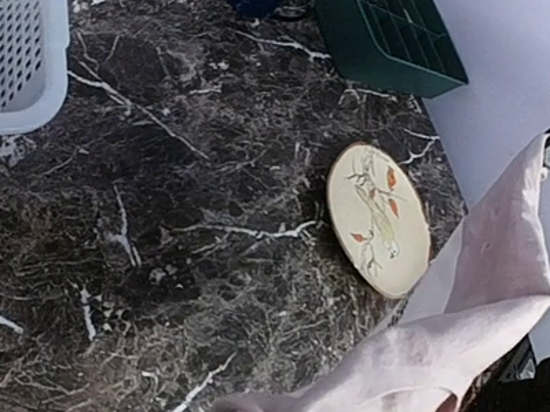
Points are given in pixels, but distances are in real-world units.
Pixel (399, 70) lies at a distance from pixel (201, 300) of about 0.452 metres.
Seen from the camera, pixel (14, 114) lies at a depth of 0.240 metres.
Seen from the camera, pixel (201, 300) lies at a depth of 0.402 metres.
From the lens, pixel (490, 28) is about 0.781 metres away.
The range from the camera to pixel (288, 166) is 0.530 metres.
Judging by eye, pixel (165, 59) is 0.464 metres from the camera.
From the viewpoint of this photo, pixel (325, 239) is 0.528 metres away.
